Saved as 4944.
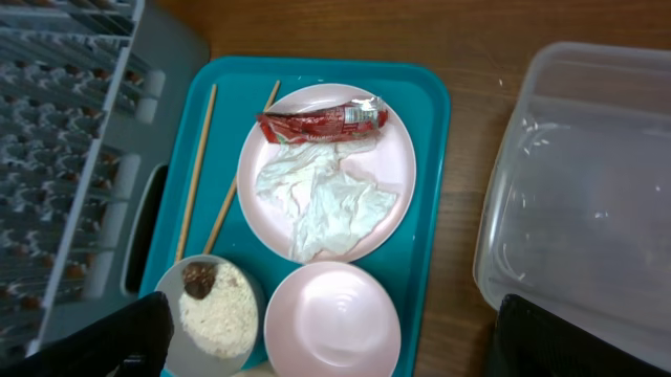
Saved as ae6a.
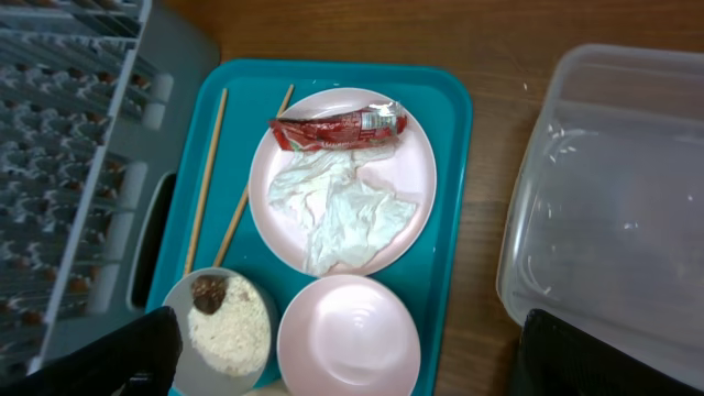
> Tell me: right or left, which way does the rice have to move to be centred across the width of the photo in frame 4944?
Right
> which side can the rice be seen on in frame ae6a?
Left
